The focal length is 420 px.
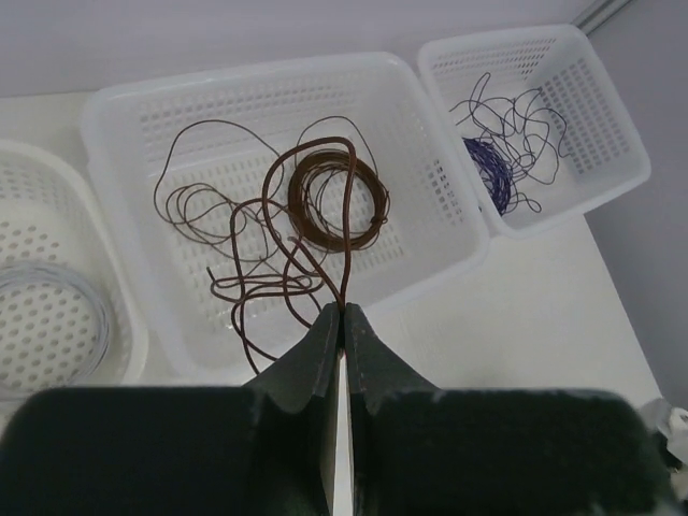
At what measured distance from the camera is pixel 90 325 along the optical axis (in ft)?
1.291

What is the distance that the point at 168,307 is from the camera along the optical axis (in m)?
0.338

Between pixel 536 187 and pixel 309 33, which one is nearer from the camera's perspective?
pixel 309 33

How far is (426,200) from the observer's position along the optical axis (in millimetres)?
503

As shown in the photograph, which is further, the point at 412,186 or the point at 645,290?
the point at 645,290

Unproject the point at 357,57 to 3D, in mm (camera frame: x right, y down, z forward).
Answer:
(26, -233, 460)

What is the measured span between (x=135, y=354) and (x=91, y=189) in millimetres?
138

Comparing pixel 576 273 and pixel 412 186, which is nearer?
pixel 412 186

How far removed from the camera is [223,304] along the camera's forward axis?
440mm

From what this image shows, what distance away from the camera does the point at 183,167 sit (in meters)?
0.455

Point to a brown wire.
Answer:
[344, 282]

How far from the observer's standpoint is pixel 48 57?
375 mm

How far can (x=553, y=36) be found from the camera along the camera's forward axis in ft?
2.021

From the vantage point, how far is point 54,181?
351 millimetres

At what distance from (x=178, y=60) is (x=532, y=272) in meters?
0.535

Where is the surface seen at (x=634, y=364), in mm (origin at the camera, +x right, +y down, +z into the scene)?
(473, 150, 642)

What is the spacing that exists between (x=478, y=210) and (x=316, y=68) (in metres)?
0.233

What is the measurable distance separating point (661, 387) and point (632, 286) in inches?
7.05
